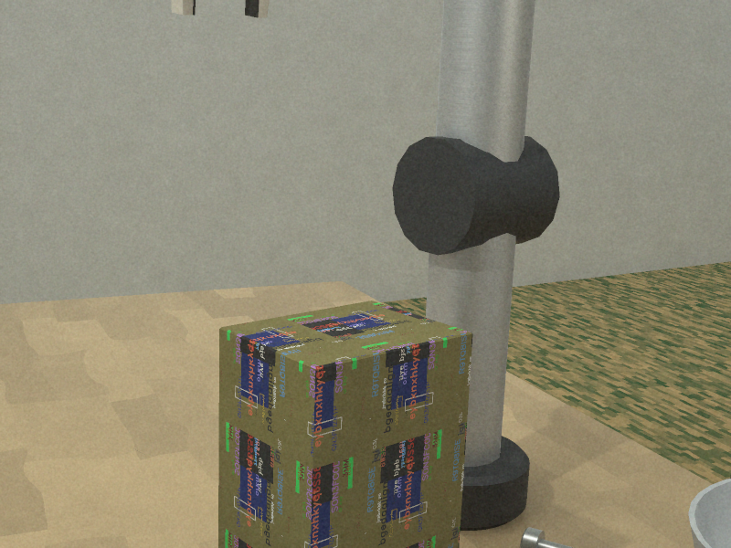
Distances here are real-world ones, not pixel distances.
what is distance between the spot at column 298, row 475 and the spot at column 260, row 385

About 1.6 inches.

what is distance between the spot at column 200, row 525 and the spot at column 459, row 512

About 7.6 inches.

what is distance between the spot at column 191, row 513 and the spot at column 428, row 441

About 8.8 inches.

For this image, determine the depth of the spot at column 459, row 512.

About 17.7 inches.

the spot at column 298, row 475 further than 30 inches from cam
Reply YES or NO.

NO.

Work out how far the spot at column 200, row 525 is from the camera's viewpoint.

About 22.7 inches.

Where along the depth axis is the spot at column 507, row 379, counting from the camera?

About 34.0 inches.

